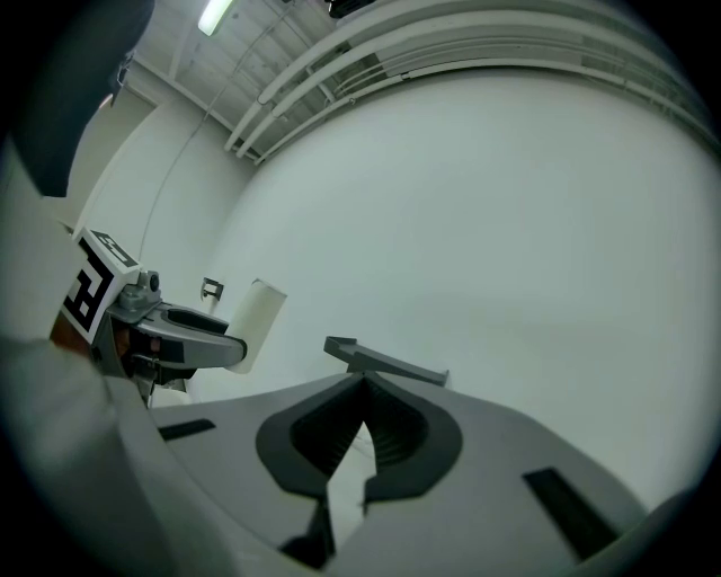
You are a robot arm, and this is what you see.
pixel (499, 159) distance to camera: 27.1 centimetres
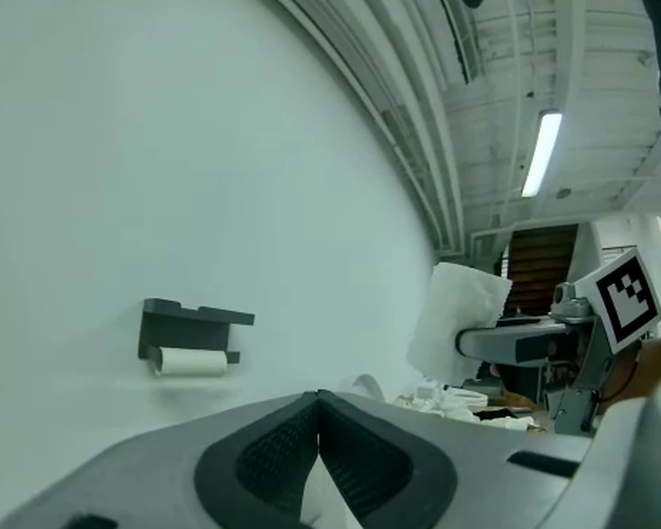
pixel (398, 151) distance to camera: 170.3 centimetres
